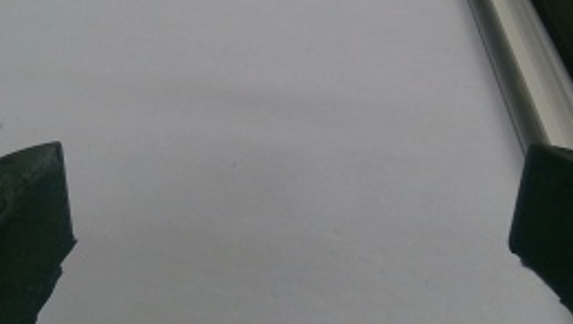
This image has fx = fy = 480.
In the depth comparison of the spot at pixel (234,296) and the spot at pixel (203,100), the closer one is the spot at pixel (234,296).
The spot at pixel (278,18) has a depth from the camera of 21 cm.
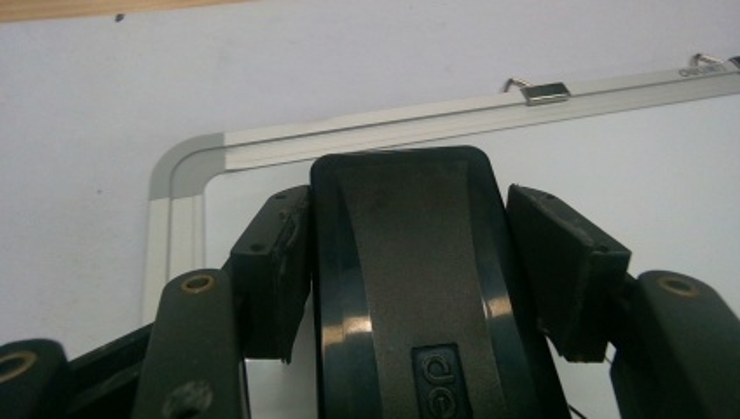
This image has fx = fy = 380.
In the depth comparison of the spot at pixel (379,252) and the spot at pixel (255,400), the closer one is the spot at pixel (379,252).
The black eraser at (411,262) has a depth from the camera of 8 cm.
